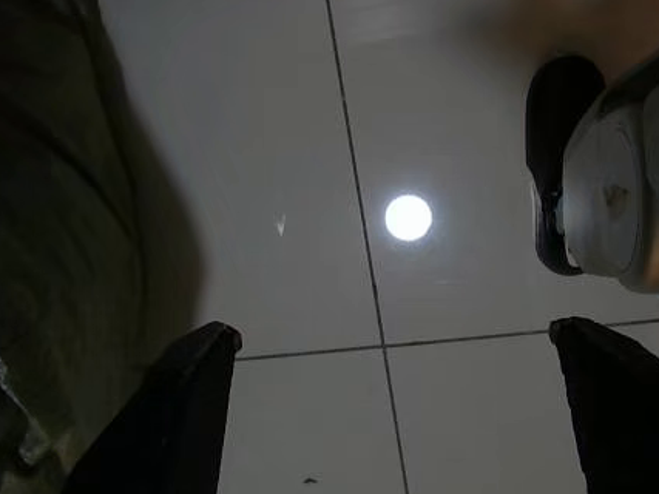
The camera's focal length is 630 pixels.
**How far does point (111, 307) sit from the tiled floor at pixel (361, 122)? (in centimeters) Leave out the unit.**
28.8

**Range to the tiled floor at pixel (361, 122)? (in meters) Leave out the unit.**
0.615

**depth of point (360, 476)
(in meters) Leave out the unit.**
0.735

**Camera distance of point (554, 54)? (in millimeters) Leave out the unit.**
557

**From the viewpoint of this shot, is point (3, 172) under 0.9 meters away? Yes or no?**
Yes

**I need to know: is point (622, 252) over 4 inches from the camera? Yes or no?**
Yes

